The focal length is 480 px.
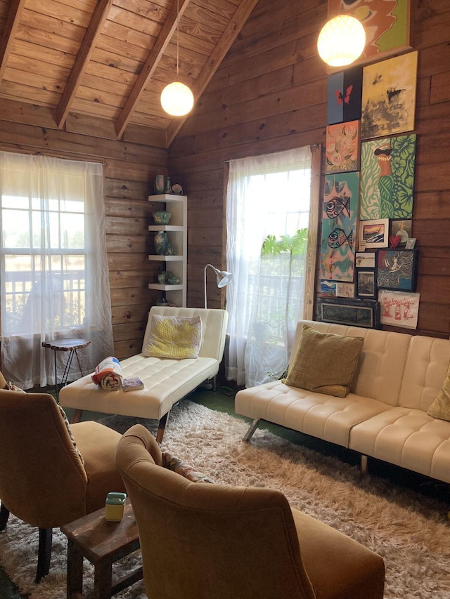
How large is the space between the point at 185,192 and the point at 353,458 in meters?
3.19

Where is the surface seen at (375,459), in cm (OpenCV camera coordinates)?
(89, 95, 287)

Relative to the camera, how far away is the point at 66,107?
4.26 metres

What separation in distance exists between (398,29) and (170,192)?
2.58 meters

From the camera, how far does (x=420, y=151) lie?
3.26m

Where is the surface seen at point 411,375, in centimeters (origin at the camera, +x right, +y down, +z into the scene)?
(119, 48, 308)

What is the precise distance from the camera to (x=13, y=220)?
4152mm

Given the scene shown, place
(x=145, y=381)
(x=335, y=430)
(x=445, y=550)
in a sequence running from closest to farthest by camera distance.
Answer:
1. (x=445, y=550)
2. (x=335, y=430)
3. (x=145, y=381)

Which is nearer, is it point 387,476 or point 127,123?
point 387,476

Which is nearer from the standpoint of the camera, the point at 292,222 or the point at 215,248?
the point at 292,222

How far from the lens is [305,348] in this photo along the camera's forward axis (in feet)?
11.2

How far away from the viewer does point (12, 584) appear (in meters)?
1.97

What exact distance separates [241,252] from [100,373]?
178 cm

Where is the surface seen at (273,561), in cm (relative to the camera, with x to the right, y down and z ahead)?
(11, 61, 113)

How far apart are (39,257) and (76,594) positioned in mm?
3175

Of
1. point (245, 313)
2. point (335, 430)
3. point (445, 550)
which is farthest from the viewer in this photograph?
point (245, 313)

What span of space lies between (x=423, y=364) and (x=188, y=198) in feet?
9.88

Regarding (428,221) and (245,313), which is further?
(245,313)

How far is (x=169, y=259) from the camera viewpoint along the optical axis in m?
4.98

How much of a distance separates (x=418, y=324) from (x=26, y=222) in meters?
3.30

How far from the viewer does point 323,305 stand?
3.86m

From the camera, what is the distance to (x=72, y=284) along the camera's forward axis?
4.58m

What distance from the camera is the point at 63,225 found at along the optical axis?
14.7 feet
